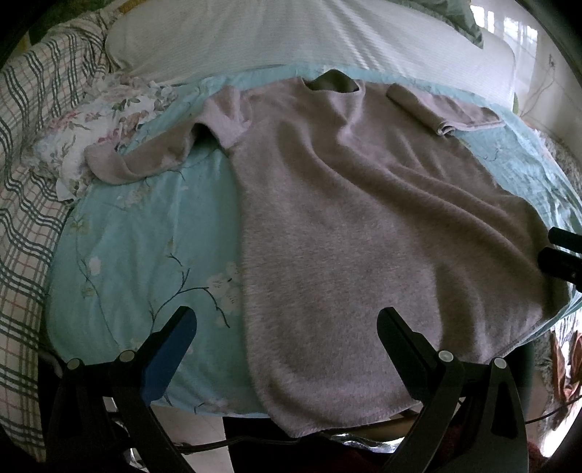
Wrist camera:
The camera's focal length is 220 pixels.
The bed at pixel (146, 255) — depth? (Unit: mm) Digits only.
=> 254
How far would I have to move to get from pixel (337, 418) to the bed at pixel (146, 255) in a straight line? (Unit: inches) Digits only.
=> 11
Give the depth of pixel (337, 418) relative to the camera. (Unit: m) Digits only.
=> 0.15
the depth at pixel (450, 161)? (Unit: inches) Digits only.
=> 11
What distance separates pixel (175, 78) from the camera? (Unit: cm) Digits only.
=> 48
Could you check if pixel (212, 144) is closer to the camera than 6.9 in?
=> no
